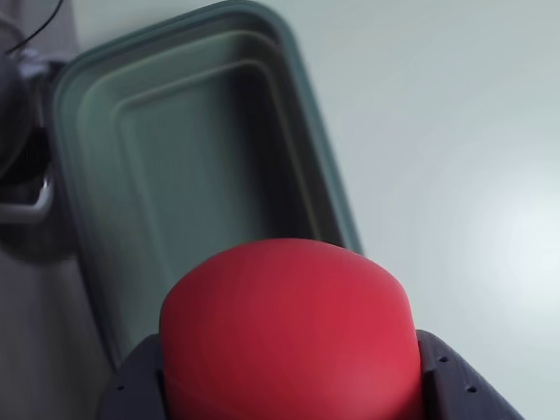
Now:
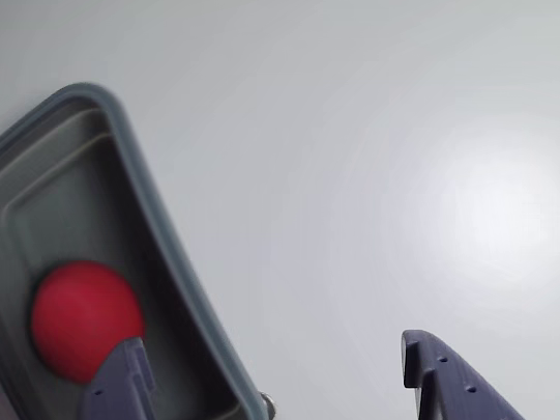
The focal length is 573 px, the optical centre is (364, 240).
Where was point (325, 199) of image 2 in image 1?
[456, 180]
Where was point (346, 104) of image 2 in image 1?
[491, 96]
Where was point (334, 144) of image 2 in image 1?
[475, 131]
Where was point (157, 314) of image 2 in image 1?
hidden
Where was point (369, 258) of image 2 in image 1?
[485, 245]
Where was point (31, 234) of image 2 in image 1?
[140, 142]
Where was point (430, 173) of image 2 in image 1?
[554, 180]
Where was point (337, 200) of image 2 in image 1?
[468, 184]
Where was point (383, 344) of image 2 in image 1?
[480, 330]
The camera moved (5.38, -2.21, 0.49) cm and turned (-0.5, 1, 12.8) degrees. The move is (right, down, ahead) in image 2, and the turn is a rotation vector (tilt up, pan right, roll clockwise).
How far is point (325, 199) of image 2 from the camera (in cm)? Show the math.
Same point in image 1: (456, 180)
Lens distortion: small
Without the rotation = (456, 180) rotated by (0.5, -1, -12.8) degrees = (430, 157)
Disparity in x = 430 - 325 = 105 px
Pixels from centre = 430 - 364 = 66 px
Depth = (focal length * move right - pixels from centre * move ahead) / disparity = (573 * 5.38 - 66 * 0.49) / 105 = (3082.74 - 32.34) / 105 = 3050.4 / 105 = 29.1 cm
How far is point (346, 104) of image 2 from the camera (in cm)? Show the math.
Same point in image 1: (491, 96)
Lens distortion: too large to triangulate
Estimated depth: about 28.7 cm
